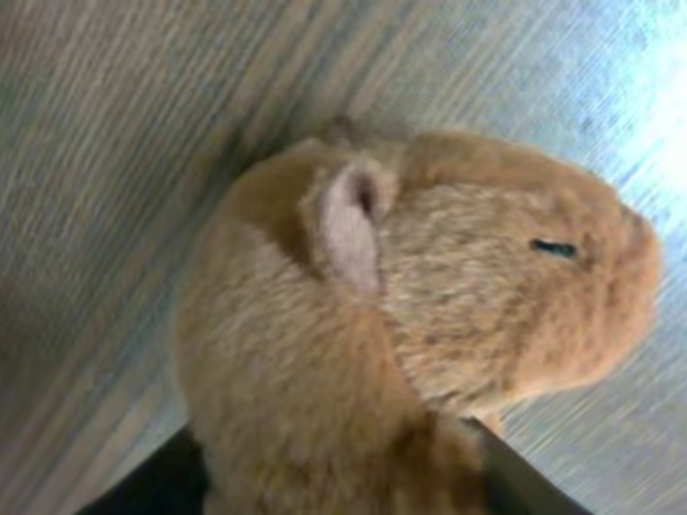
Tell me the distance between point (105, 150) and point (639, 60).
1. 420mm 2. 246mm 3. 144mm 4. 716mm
3. 144mm
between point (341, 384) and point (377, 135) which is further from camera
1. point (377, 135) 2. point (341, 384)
1. point (377, 135)
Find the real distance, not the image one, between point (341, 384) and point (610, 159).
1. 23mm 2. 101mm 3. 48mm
2. 101mm
